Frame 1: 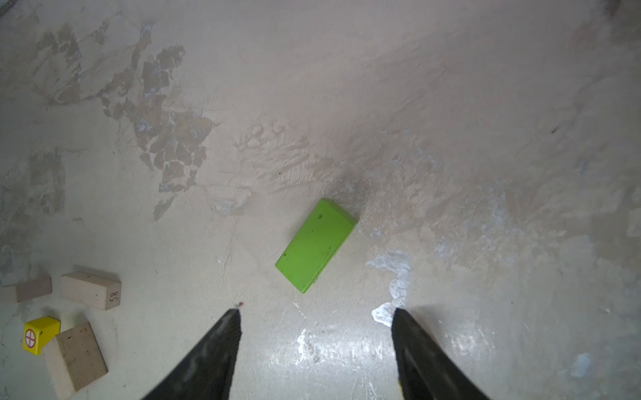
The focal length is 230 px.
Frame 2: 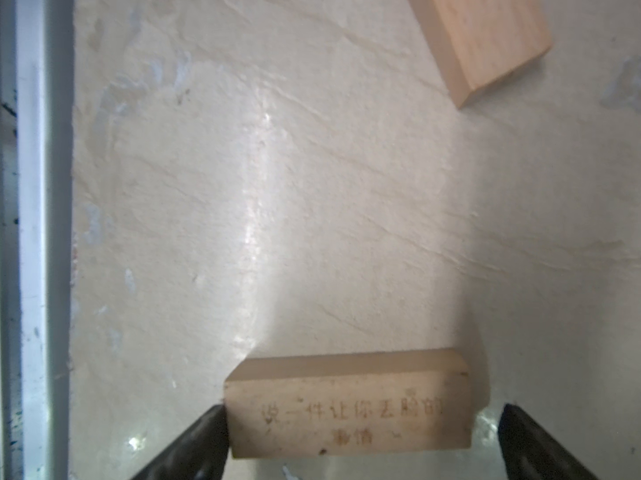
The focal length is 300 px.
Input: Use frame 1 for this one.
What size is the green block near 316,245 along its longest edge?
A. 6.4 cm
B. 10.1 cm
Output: A
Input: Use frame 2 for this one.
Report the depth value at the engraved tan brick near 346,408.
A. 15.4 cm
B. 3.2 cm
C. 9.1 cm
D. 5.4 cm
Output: C
